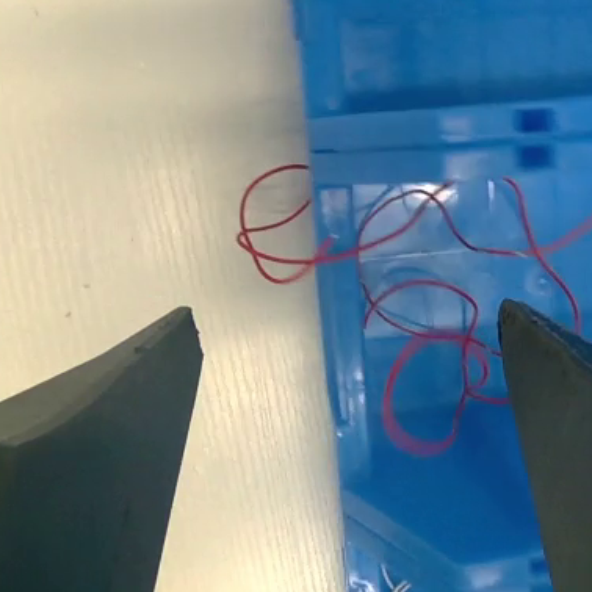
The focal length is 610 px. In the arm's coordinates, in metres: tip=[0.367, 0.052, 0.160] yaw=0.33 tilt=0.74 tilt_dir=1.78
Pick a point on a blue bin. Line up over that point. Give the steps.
Blue bin: at (569, 24)
Spot straight below the gripper: (325, 253)
Error right in the image: about 0.120 m
Error up in the image: about 0.100 m
Image right, in the arm's axes = (cos(yaw), sin(yaw)) = (cos(0.33), sin(0.33)) = (0.946, 0.324)
Image up, in the arm's axes = (-sin(yaw), cos(yaw)) = (-0.324, 0.946)
Move = error right * image right + error up * image up = 0.120 * (0.946, 0.324) + 0.100 * (-0.324, 0.946) = (0.081, 0.133) m
New position = tip + move = (0.367, 0.052) + (0.081, 0.133) = (0.448, 0.185) m
Distance to move = sqrt(0.081^2 + 0.133^2) = 0.156 m
Lined up before moving (within 0.02 m)? 0.156 >= 0.02, so no
